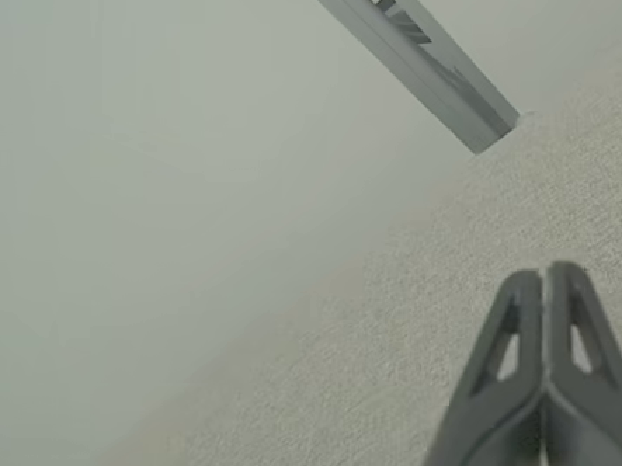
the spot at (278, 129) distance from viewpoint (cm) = 80.1
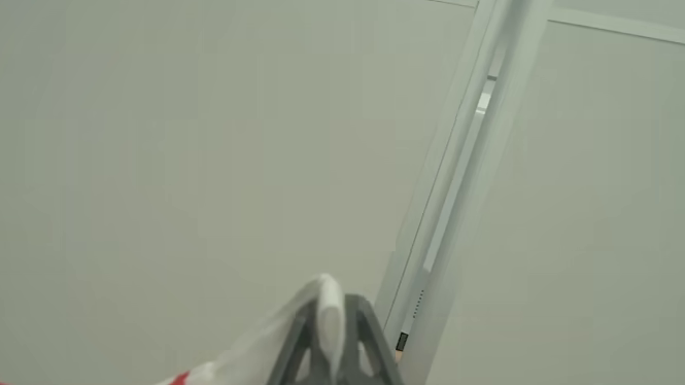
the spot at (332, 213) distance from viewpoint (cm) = 61.4
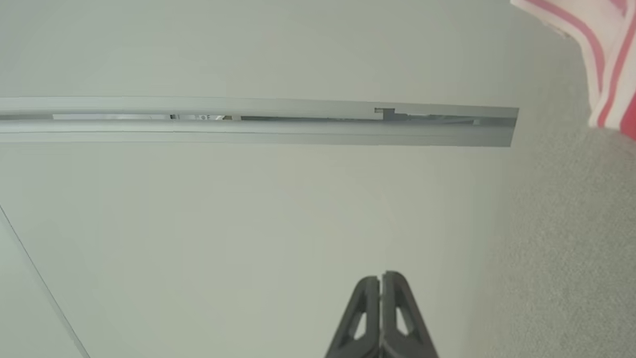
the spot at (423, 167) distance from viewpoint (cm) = 72.9
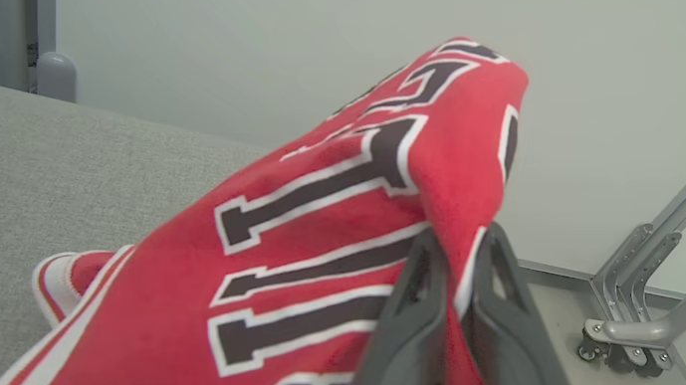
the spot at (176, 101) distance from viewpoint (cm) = 69.9
